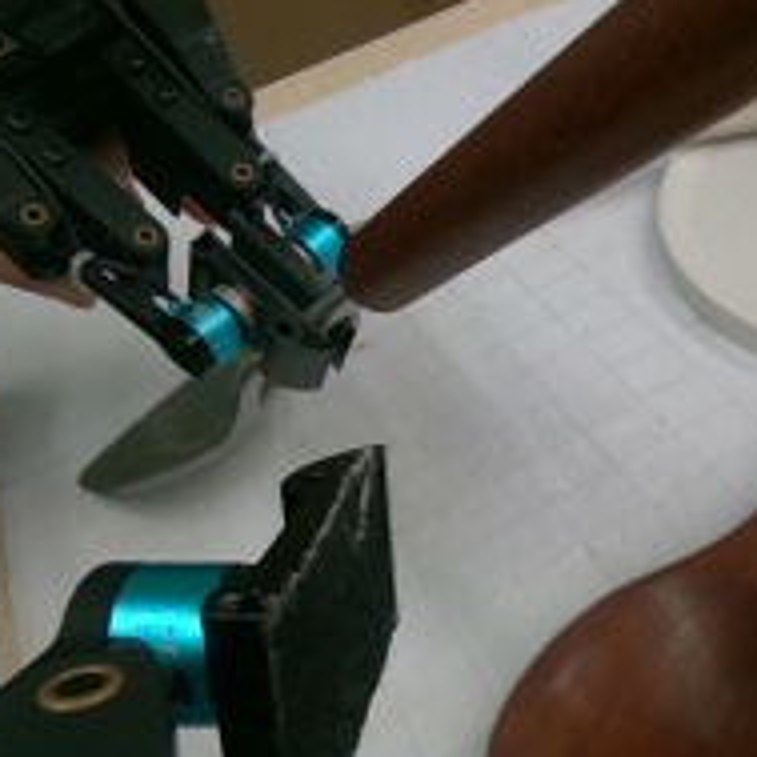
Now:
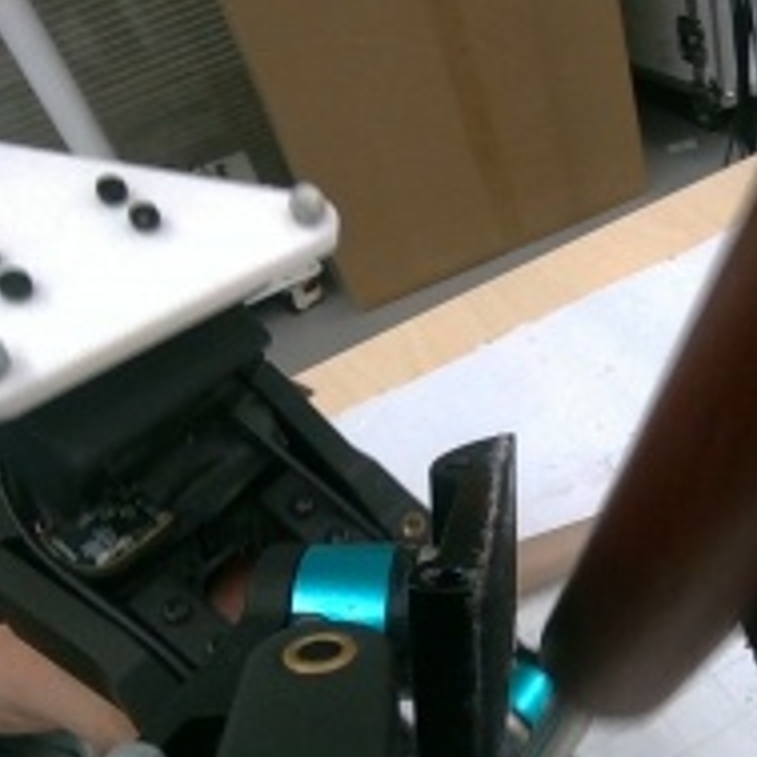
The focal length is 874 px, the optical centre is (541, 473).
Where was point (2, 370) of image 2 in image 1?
out of view
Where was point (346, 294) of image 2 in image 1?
hidden
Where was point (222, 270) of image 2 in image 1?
out of view
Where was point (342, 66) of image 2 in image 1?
out of view
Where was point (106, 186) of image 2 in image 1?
out of view
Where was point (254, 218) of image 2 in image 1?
out of view
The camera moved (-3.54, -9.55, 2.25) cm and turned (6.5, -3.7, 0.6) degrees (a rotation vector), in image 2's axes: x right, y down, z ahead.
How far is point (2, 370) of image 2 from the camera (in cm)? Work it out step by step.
In image 1: out of view, so can't triangulate
Depth ≈ 12.1 cm
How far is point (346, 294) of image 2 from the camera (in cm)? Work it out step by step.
In image 1: hidden, so can't triangulate
Depth ≈ 196.1 cm
